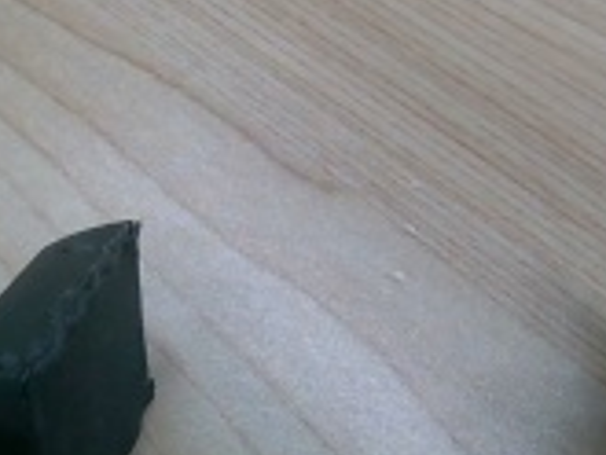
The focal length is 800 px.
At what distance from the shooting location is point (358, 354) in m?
0.11

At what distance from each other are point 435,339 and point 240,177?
0.04 meters

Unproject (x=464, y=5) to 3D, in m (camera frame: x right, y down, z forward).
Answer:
(0.029, -0.040, 0.142)

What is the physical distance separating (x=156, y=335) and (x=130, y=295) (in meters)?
0.03

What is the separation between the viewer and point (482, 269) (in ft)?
0.38

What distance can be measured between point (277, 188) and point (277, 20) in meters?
0.04

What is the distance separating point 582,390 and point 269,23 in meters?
0.08

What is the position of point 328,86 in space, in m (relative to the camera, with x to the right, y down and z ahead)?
(0.004, -0.024, 0.133)

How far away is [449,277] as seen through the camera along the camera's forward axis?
0.12 meters

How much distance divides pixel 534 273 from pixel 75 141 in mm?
74

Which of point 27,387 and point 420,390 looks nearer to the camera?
point 27,387

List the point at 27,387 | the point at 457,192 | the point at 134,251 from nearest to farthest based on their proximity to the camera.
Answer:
the point at 27,387 < the point at 134,251 < the point at 457,192

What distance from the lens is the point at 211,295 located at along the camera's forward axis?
4.50 inches

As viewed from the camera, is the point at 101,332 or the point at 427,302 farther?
the point at 427,302

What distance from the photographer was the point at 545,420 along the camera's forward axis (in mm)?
104

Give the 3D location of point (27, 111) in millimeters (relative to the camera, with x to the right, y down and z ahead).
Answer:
(-45, -19, 132)

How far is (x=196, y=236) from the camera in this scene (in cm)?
11.9

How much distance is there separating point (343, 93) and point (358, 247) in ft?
0.10

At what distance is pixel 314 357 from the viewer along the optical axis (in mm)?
109

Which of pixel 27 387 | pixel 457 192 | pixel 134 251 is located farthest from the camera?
pixel 457 192

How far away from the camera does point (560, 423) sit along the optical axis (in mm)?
104

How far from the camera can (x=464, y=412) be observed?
10.5 centimetres

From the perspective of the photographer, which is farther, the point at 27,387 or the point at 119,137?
the point at 119,137
